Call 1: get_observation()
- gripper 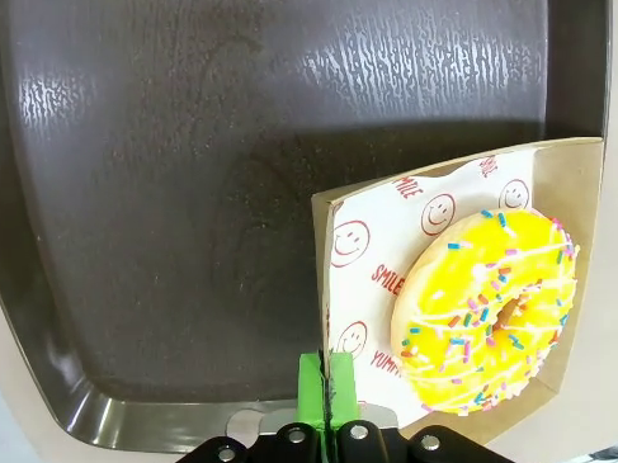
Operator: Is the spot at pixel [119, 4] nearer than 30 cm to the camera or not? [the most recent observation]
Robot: Yep
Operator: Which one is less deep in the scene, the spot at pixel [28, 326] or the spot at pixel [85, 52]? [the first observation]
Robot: spot at pixel [85, 52]
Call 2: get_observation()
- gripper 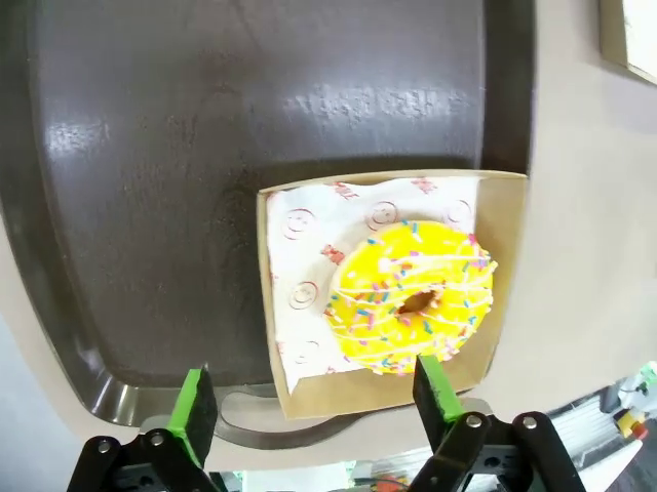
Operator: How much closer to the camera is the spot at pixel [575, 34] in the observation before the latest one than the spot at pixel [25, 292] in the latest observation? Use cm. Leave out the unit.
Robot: 3.1
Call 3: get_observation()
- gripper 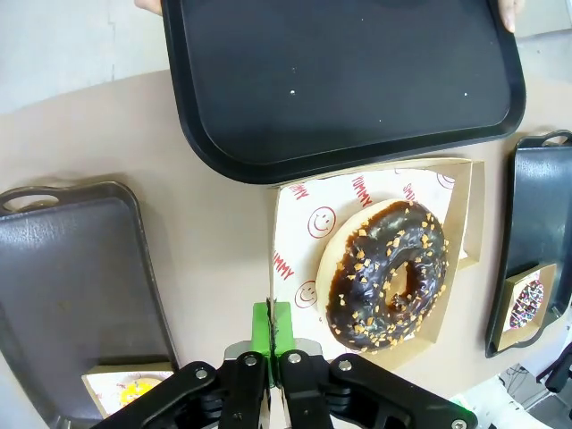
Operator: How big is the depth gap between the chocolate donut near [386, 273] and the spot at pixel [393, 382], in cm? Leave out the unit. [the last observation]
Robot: 6.7
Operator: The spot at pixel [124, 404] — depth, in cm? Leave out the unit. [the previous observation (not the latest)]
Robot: 22.8
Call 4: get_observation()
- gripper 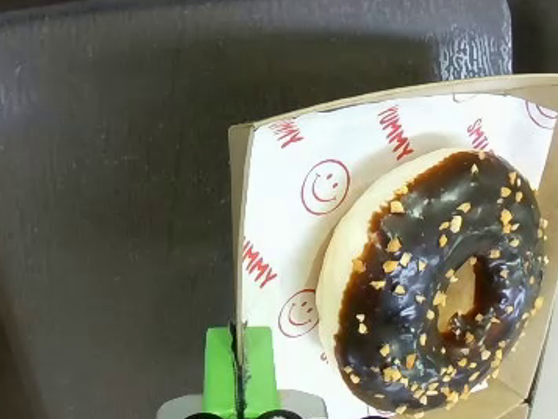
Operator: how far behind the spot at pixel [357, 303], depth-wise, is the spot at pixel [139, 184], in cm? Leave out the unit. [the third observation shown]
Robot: 16.7
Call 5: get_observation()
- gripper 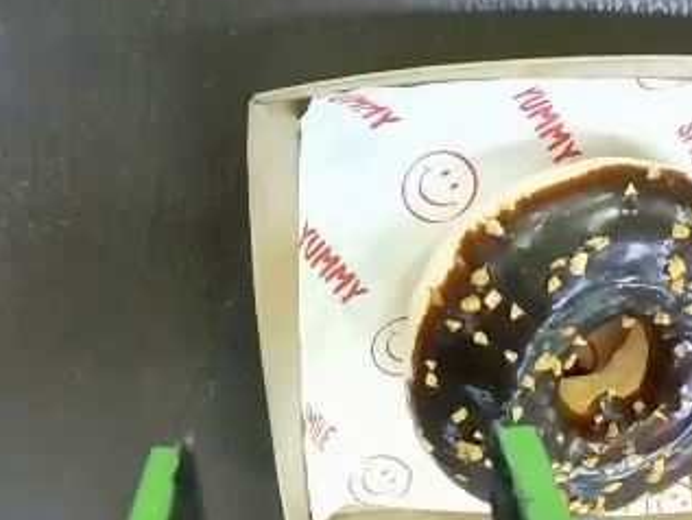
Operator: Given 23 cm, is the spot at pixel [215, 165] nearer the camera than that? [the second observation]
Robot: Yep
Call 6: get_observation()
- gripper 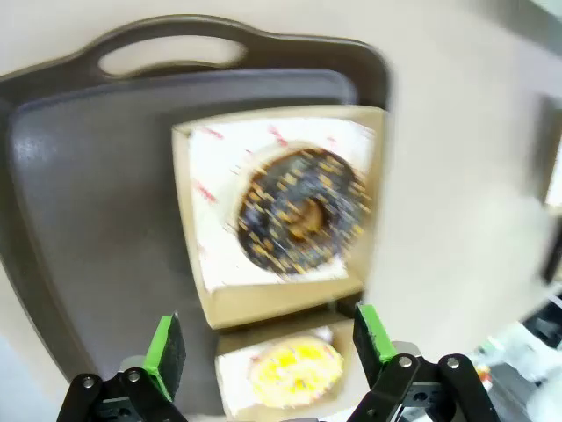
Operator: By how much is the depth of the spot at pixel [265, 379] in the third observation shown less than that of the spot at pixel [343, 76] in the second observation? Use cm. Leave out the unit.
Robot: 7.4
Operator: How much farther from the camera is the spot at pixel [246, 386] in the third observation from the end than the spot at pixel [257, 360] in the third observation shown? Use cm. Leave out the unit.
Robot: 2.1
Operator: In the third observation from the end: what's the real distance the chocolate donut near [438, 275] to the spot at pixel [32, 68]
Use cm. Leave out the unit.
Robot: 17.8
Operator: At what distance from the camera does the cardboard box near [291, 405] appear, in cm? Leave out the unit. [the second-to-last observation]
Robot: 19.1
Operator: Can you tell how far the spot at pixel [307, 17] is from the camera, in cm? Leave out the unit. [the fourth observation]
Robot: 22.5
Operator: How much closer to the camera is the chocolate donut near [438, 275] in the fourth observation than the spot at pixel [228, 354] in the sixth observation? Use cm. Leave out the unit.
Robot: 9.8
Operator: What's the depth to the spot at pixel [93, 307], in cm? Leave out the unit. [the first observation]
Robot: 22.3
